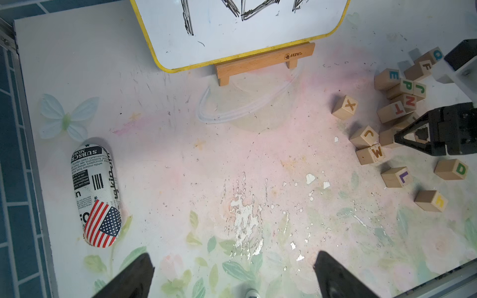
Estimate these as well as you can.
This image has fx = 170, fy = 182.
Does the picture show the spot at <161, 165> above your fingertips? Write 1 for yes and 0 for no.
1.
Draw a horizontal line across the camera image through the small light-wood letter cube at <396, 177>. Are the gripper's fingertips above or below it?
The gripper's fingertips appear below the small light-wood letter cube at <396, 177> in the camera image.
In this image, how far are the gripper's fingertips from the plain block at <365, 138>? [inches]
I estimate 14.0 inches.
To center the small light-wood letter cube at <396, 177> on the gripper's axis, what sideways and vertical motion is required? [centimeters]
You'd move 31.3 centimeters to the right and 8.4 centimeters down.
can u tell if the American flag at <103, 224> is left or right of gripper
I'd say left.
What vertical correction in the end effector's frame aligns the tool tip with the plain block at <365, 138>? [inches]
In the gripper's frame, the vertical correction needed to align with the plain block at <365, 138> is 0.9 inches down.
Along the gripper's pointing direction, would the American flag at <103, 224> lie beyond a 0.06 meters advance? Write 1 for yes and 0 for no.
1
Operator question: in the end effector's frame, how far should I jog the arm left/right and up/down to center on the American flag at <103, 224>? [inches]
To line the gripper up with the American flag at <103, 224> in its own frame, it should move 8.1 inches to the left and 4.6 inches down.
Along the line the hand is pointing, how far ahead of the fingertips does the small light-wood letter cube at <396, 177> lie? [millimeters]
208 millimeters along the approach axis.
